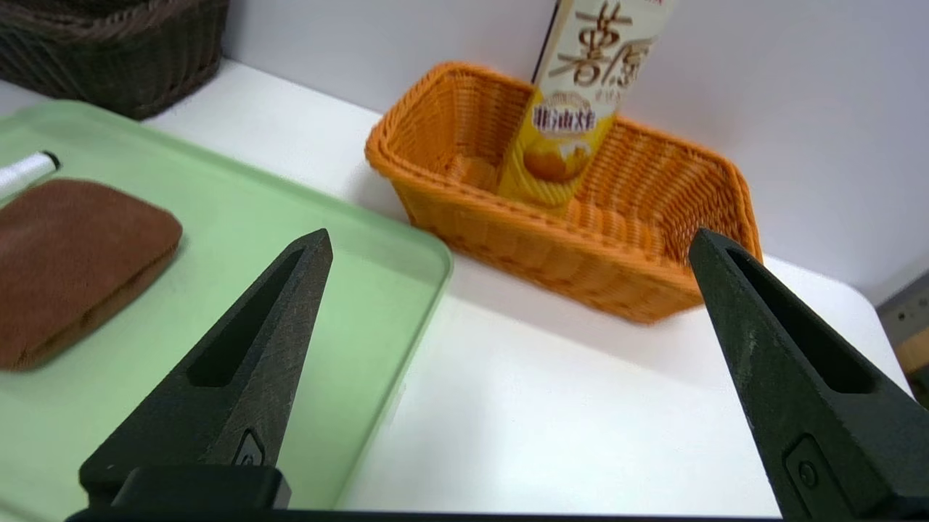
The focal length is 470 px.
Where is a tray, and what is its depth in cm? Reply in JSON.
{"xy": [243, 211], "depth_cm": 37.3}
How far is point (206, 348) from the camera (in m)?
0.079
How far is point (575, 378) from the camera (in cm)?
33.5
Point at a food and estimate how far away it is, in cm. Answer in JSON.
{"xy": [604, 30], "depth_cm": 27.3}
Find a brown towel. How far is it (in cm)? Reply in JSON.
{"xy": [88, 240], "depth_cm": 26.8}
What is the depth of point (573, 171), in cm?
34.8
